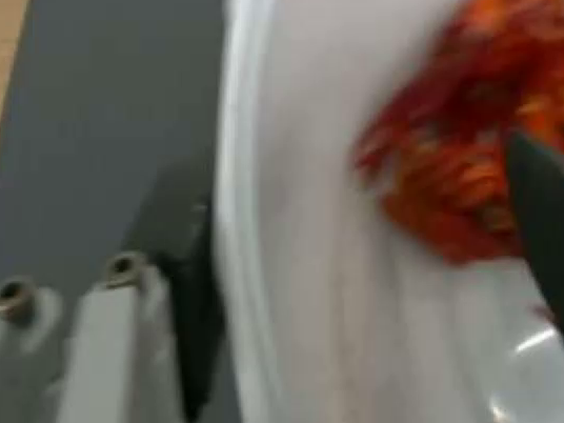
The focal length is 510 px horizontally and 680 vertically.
- Which would the camera see as farther away: pixel (143, 77) or pixel (311, 57)? Tell me briefly.
- Probably pixel (143, 77).
- Which would the camera see as farther away: pixel (97, 116) or pixel (363, 173)? Tell me briefly.
- Probably pixel (97, 116).
- Which would the camera see as farther away: pixel (418, 414) or pixel (204, 103)? Tell me briefly.
- Probably pixel (204, 103).
- Based on this photo, what's the distance between pixel (311, 57) and pixel (143, 77) in inches? Tell me briefly.
- Around 4.5 inches.
- Find out if pixel (152, 291) is farther than 4.9 inches from the camera
True or false?
- false
- Length of the straight line joining pixel (418, 414) and pixel (363, 173) in inches? Tell me briefly.
- About 2.3 inches, straight-line.
